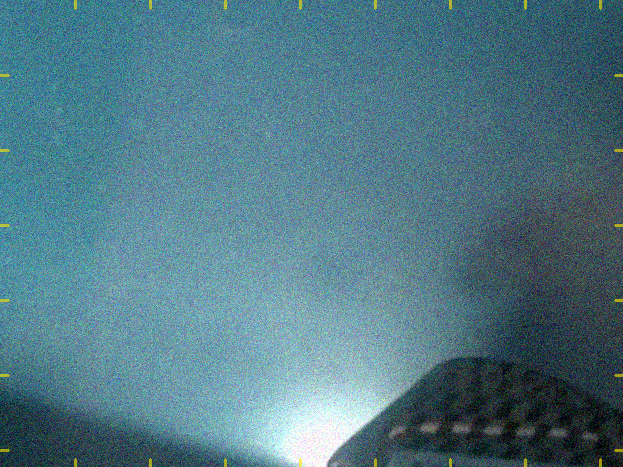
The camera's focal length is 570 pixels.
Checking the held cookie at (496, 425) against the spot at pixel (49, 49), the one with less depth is the held cookie at (496, 425).
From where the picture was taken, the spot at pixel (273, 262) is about 157 millimeters away.
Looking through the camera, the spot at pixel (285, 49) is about 148 millimeters away.
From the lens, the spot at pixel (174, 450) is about 177 millimeters away.
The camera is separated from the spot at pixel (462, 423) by 82 millimeters.
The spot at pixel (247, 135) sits 154 millimeters from the camera.
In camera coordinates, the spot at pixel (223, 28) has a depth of 152 millimeters.
